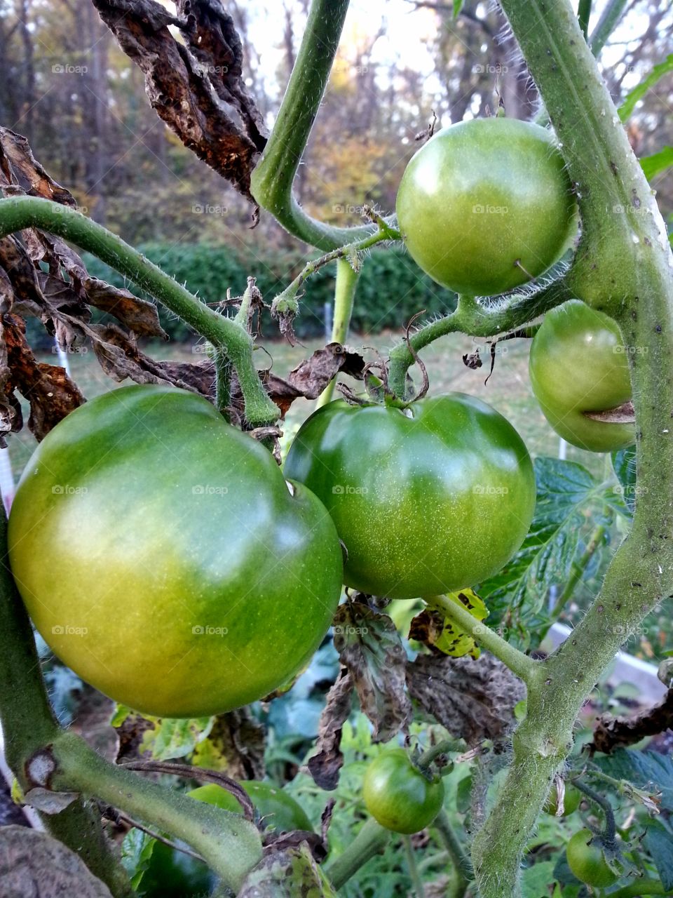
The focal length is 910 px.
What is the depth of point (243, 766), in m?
0.363
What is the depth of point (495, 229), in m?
0.235
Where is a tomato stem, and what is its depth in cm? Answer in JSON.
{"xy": [476, 323], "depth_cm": 26.3}
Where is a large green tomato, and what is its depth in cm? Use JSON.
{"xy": [170, 555], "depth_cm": 20.6}
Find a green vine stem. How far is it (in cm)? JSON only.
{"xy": [154, 805], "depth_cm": 21.8}
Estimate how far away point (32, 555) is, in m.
0.209
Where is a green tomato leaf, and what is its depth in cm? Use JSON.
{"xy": [551, 538], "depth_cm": 35.2}
